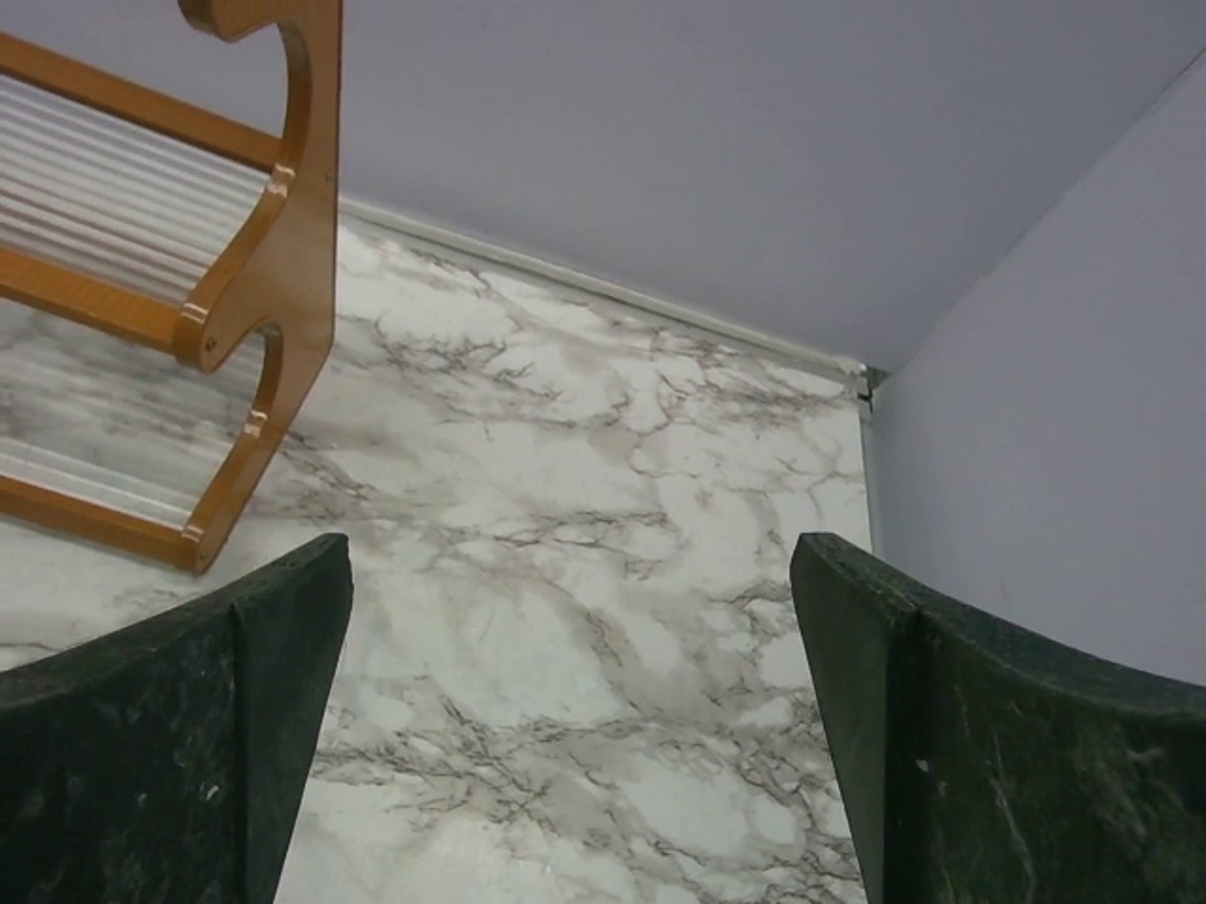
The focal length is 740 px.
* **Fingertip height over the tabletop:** 0.30 m
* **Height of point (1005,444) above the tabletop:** 0.10 m
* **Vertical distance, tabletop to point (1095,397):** 0.18 m
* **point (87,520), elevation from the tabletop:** 0.02 m
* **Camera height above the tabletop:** 0.43 m
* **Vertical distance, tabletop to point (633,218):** 0.06 m
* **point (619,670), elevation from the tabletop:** 0.00 m
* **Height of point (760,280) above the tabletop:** 0.05 m
